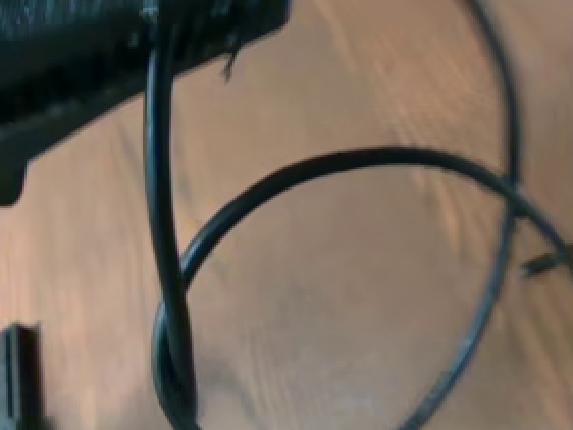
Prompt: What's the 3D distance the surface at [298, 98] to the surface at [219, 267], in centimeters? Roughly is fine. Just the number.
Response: 18

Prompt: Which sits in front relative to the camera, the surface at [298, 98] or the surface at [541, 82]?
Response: surface at [541, 82]

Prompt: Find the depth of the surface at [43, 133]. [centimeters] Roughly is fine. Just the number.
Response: 13

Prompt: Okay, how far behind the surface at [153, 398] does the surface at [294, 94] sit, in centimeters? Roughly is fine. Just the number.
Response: 10

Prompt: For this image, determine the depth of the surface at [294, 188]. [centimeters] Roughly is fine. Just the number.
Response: 58

